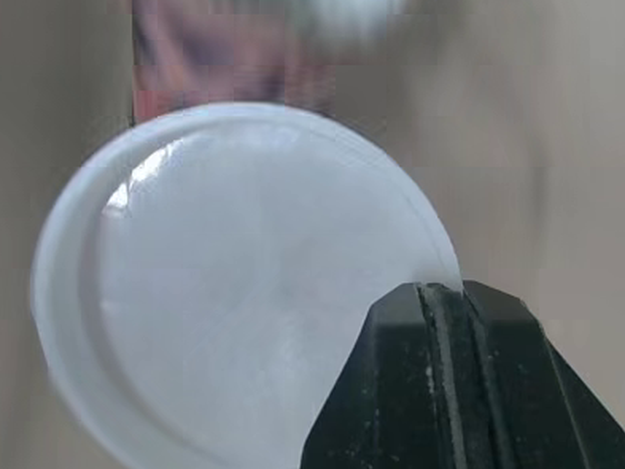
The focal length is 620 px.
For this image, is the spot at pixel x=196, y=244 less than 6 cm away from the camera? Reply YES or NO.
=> NO
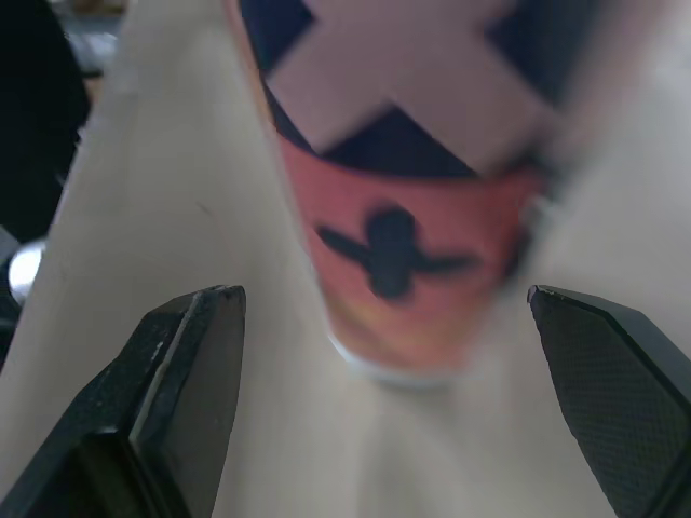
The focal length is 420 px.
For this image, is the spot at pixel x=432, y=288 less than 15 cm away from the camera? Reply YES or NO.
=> YES
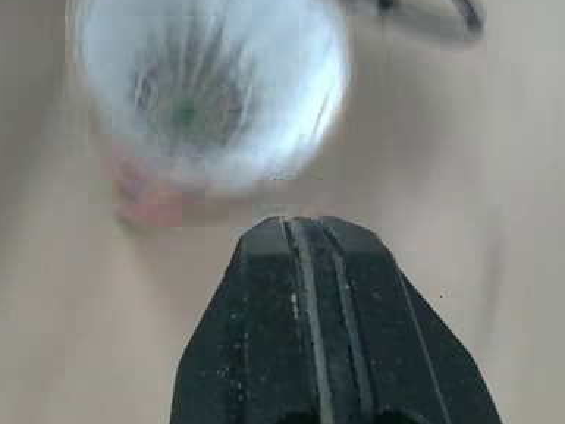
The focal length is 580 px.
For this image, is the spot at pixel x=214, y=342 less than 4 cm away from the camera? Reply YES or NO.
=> NO
